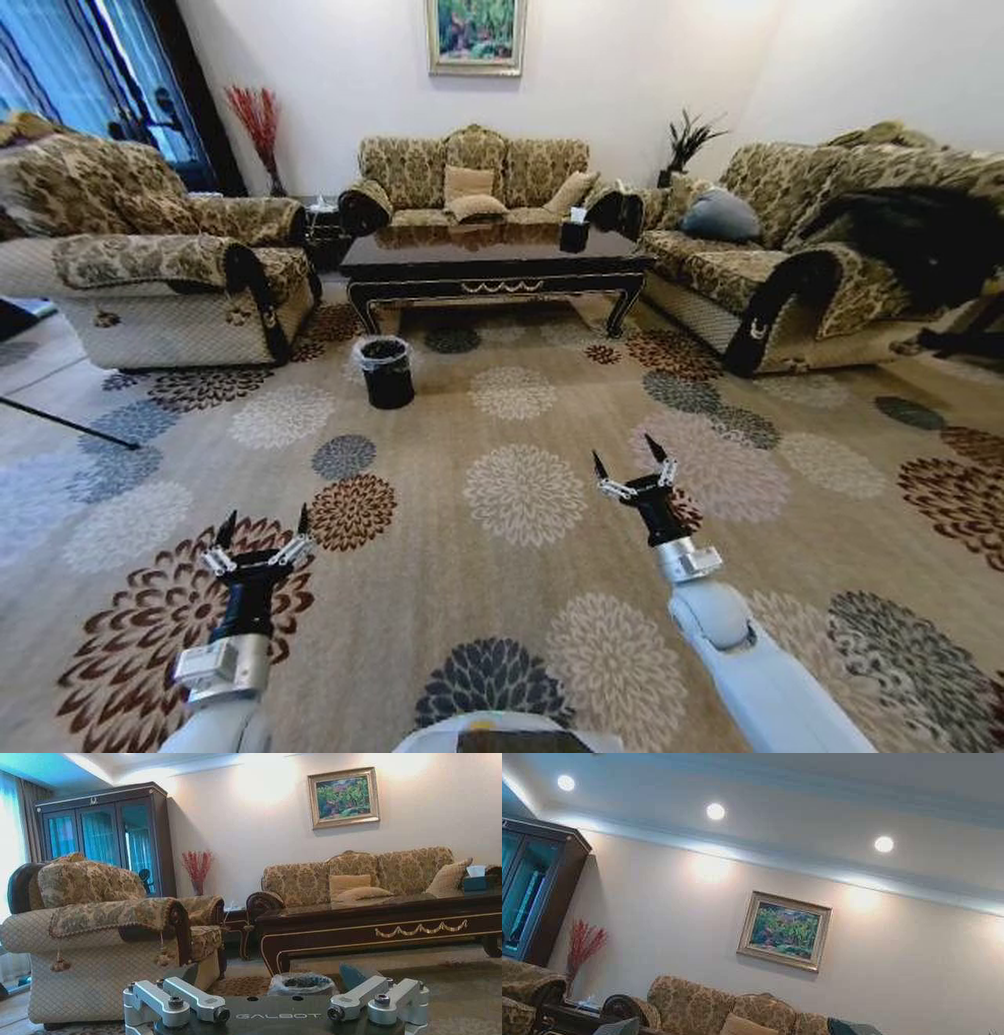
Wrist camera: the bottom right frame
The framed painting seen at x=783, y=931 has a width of 79 centimeters.
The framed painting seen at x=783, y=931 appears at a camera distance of 388 centimeters.
